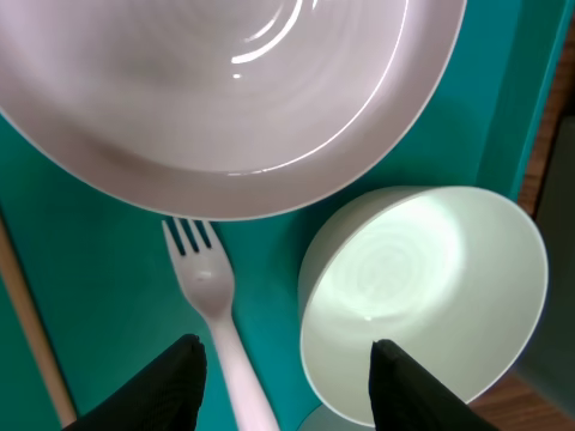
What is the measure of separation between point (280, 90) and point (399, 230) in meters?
0.094

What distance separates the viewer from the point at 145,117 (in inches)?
6.24

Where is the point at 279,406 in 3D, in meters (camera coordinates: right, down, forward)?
(-0.005, 0.112, 0.227)

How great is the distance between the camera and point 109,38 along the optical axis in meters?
0.147

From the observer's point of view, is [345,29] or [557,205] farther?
[557,205]

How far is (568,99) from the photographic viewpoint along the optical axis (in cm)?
20.7

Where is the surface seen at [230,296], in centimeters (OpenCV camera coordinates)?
(-2.8, 4.0, 19.0)

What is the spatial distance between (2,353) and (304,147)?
0.559 ft

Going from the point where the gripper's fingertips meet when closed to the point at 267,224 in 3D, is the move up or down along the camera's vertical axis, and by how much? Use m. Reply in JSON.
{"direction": "up", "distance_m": 0.030}

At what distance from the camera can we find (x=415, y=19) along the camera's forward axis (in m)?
0.165

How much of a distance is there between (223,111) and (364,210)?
0.236 feet

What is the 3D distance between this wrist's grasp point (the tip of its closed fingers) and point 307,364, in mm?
74

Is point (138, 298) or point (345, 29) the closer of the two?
point (345, 29)

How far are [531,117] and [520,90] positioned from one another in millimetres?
14

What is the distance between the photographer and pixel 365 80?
17.1 centimetres

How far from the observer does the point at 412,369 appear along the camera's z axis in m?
0.074

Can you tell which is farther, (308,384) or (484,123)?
(308,384)

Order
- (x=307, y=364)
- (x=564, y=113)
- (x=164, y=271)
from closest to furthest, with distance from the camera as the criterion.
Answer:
(x=307, y=364) → (x=164, y=271) → (x=564, y=113)

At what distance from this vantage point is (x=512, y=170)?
197 mm

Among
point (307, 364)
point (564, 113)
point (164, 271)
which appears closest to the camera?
point (307, 364)

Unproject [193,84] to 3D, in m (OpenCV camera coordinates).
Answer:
(-0.038, -0.053, 0.159)

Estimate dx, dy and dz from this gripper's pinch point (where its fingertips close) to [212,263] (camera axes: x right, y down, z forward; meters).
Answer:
(-0.035, -0.011, 0.088)

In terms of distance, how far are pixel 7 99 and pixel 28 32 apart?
1.03 inches

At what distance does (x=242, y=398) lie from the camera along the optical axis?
210 mm

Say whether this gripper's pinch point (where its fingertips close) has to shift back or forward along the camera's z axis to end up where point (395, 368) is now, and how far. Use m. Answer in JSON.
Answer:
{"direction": "back", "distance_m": 0.020}

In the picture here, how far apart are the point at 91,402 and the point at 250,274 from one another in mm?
107

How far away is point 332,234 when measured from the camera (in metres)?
0.167
